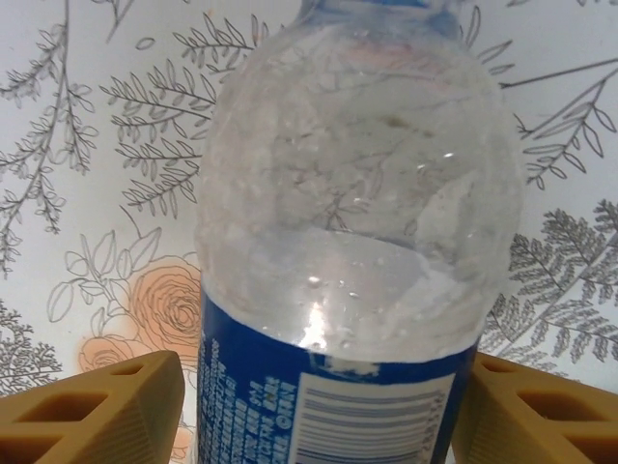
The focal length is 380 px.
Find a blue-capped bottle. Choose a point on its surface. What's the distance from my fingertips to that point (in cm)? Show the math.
Where the fingertips would meet: pixel (312, 370), depth ~ 9.4 cm
Blue-capped bottle: pixel (361, 184), depth ~ 8.7 cm
Forward = object depth - fingertip depth = 8.7 - 9.4 = -0.7 cm
Right of the fingertips ~ 1.1 cm
Down from the fingertips ~ -4.5 cm
Distance = sqrt(forward**2 + right**2 + down**2) = sqrt((-0.7)**2 + 1.1**2 + (-4.5)**2) = 4.7 cm
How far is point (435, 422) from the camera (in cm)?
6.1
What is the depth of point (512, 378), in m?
0.075
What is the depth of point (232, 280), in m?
0.058
